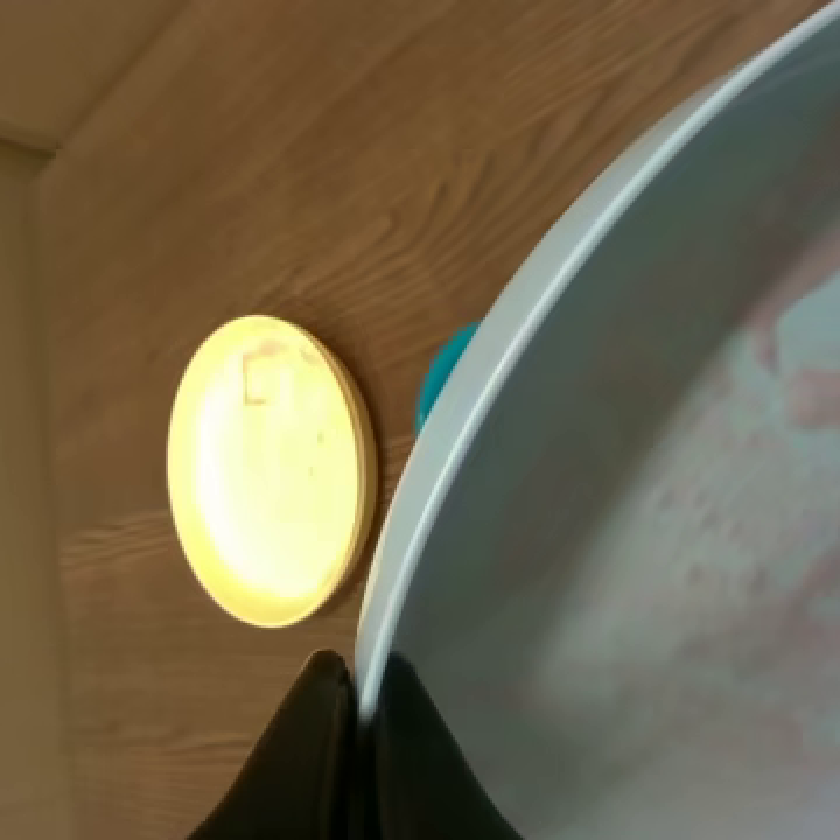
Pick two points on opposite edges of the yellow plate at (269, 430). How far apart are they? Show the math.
True size ~ 18.7 cm
Edges: (271, 318), (271, 626)
Size in the image = 626 - 318 = 308 px
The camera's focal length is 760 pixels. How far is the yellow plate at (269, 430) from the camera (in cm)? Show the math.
Depth = focal length * true size / size in the image = 760 * 18.7 / 308 = 46.1 cm
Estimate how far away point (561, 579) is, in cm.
12.0
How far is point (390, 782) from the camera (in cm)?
6.3
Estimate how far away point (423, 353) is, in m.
0.396
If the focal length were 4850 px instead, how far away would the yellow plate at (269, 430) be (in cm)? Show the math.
Depth = focal length * true size / size in the image = 4850 * 18.7 / 308 = 294.5 cm
